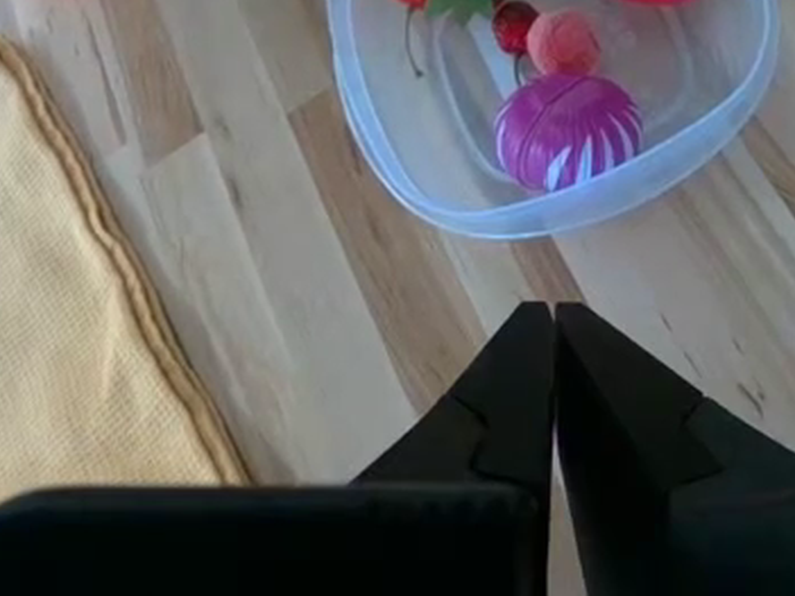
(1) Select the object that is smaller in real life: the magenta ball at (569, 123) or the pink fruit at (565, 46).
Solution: the pink fruit
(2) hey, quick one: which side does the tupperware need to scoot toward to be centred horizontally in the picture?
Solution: left
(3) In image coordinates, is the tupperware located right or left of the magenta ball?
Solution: right
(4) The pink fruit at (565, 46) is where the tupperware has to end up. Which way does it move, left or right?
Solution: left
